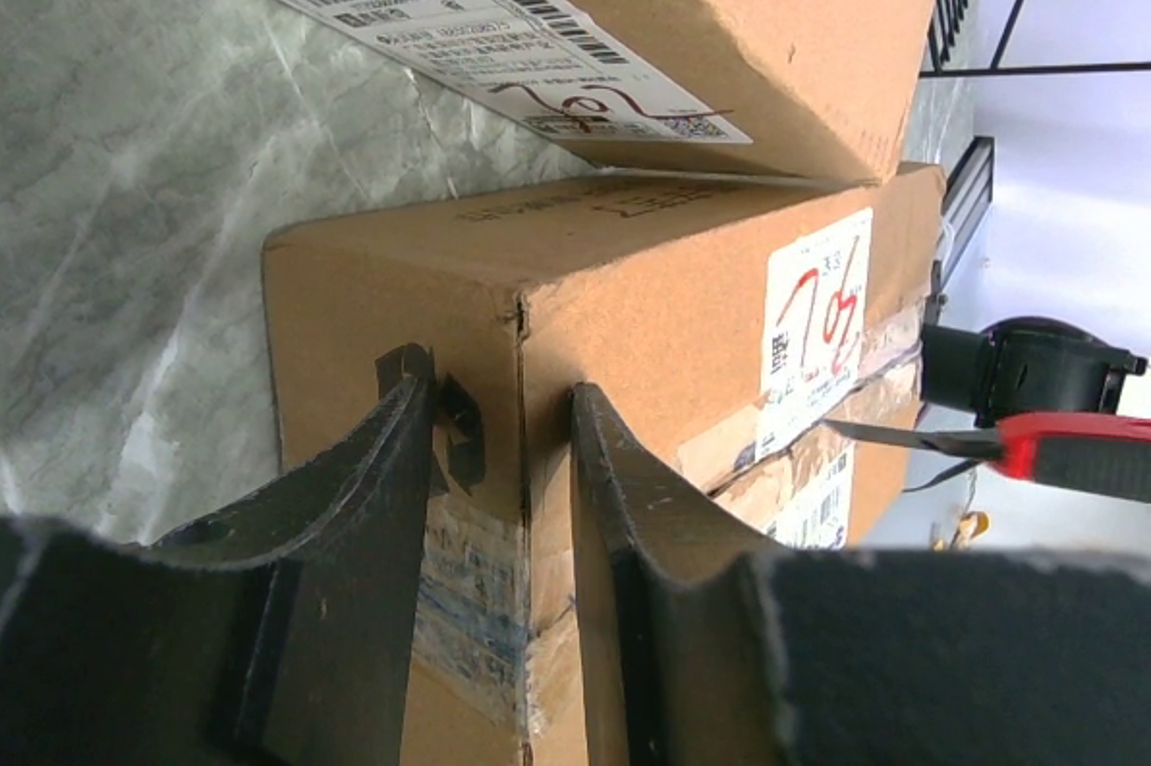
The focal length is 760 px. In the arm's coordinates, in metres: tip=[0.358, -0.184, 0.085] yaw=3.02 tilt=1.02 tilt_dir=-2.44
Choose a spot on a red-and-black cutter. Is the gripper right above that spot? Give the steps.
Red-and-black cutter: pixel (1088, 452)
Spot straight below the gripper: (500, 397)
Offset right in the picture ≈ 0.137 m
Offset up in the picture ≈ -0.030 m
Picture right, in the arm's axes = (cos(yaw), sin(yaw)) = (cos(3.02), sin(3.02)) = (-0.993, 0.121)
Picture up, in the arm's axes = (-sin(yaw), cos(yaw)) = (-0.121, -0.993)
Move = offset right * picture right + offset up * picture up = 0.137 * (-0.993, 0.121) + (-0.030) * (-0.121, -0.993) = (-0.132, 0.046) m
New position = tip + move = (0.358, -0.184) + (-0.132, 0.046) = (0.226, -0.138) m
Distance to move = sqrt((-0.132)^2 + 0.046^2) = 0.140 m
Lined up (within 0.02 m)? 0.140 >= 0.02, so no
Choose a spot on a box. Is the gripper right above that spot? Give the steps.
Box: pixel (698, 4)
Spot straight below the gripper: (500, 397)
Offset right in the picture ≈ 0.023 m
Offset up in the picture ≈ 0.073 m
Picture right, in the arm's axes = (cos(yaw), sin(yaw)) = (cos(3.02), sin(3.02)) = (-0.993, 0.121)
Picture up, in the arm's axes = (-sin(yaw), cos(yaw)) = (-0.121, -0.993)
Move = offset right * picture right + offset up * picture up = 0.023 * (-0.993, 0.121) + 0.073 * (-0.121, -0.993) = (-0.032, -0.070) m
New position = tip + move = (0.358, -0.184) + (-0.032, -0.070) = (0.326, -0.254) m
Distance to move = sqrt((-0.032)^2 + (-0.070)^2) = 0.077 m
Lined up (within 0.02 m)? 0.077 >= 0.02, so no
